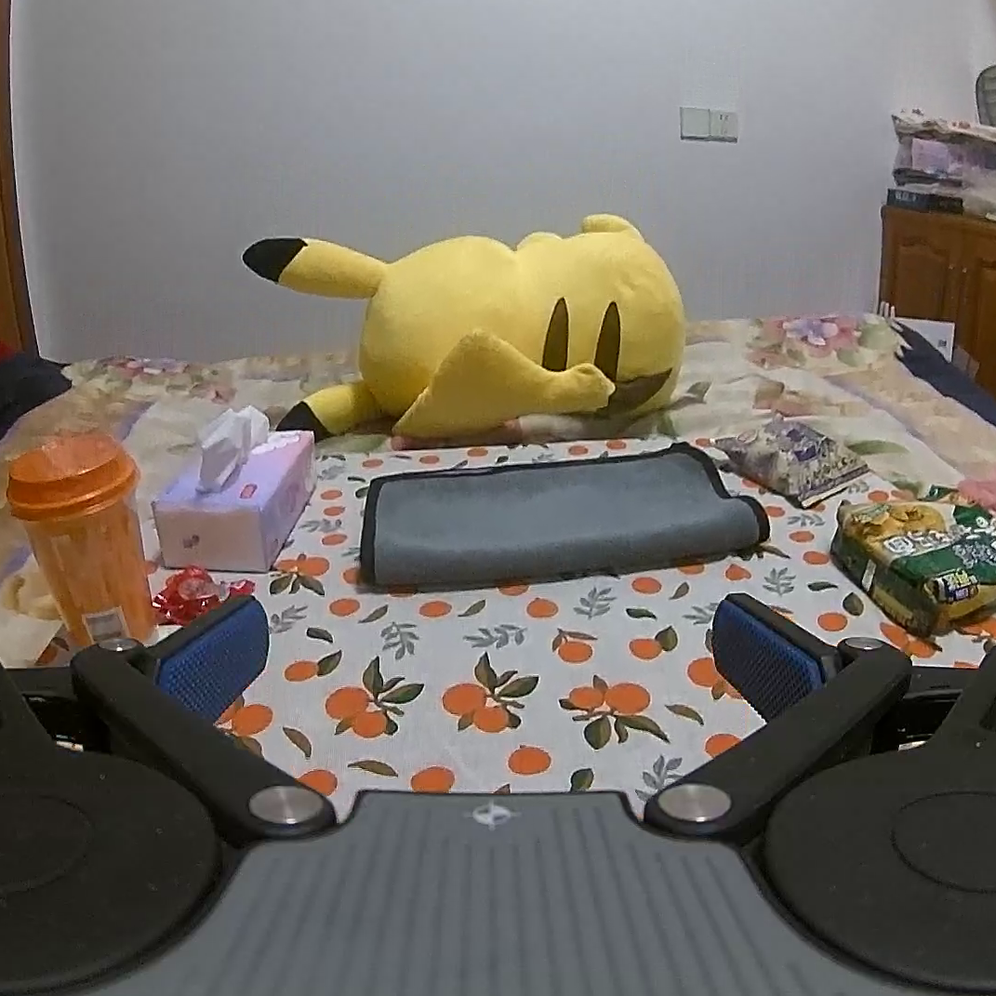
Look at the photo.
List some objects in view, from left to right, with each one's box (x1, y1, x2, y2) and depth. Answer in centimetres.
- orange plastic cup: [7, 433, 155, 646]; 31.8 cm
- pink tissue box: [153, 432, 314, 573]; 47.0 cm
- red candy wrapper: [153, 566, 255, 626]; 42.8 cm
- yellow Pikachu plush toy: [244, 215, 685, 440]; 67.5 cm
- gray cloth mat: [361, 444, 769, 588]; 53.7 cm
- white wall switch: [680, 107, 711, 139]; 168.7 cm
- white wall switch: [709, 110, 737, 141]; 169.2 cm

